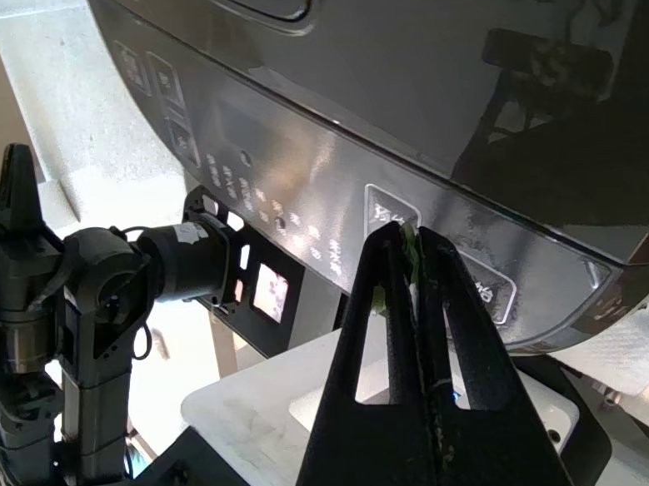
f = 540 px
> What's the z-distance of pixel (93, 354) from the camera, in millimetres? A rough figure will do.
Approx. 547 millimeters
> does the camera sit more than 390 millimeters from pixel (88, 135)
Yes
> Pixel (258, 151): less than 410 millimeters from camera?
Yes
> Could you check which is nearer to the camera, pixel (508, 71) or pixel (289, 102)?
Pixel (508, 71)
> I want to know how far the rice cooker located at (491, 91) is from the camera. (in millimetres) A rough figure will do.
Approx. 109 millimeters
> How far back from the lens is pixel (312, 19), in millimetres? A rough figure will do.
Approx. 138 millimeters
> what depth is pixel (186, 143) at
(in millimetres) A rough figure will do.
Approx. 231 millimeters
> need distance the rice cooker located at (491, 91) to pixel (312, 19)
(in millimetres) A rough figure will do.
Approx. 54 millimeters
